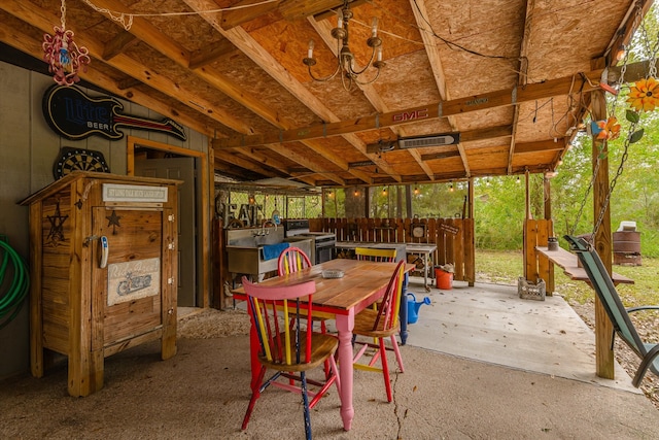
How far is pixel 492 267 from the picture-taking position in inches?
339

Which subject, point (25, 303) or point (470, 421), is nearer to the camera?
point (470, 421)

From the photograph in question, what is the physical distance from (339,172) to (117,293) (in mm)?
5695

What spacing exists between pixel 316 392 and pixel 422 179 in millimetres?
6211

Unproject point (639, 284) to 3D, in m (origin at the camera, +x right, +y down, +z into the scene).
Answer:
(6.24, 1.30, 6.00)

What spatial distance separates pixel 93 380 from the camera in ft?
7.96

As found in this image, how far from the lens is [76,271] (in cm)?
237

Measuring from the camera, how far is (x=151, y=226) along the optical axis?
2891mm

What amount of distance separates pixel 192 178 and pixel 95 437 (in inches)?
139

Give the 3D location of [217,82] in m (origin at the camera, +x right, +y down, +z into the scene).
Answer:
(-1.27, -1.55, 3.39)

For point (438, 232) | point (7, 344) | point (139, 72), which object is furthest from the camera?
point (438, 232)

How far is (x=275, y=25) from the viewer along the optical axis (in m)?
2.76

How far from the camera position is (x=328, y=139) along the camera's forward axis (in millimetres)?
5543

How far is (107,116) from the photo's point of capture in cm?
348

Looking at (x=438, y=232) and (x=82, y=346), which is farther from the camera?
(x=438, y=232)

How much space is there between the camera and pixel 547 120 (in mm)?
4219

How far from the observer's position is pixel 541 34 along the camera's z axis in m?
2.57

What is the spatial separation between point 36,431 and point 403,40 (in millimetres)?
4122

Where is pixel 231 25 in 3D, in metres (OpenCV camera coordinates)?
(-0.80, -1.58, 2.42)

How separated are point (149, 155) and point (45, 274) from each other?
333cm

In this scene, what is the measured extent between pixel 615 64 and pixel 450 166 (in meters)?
4.19

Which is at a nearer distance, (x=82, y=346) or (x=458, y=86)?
(x=82, y=346)

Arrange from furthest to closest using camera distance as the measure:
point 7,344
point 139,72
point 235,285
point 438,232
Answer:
point 438,232, point 235,285, point 139,72, point 7,344
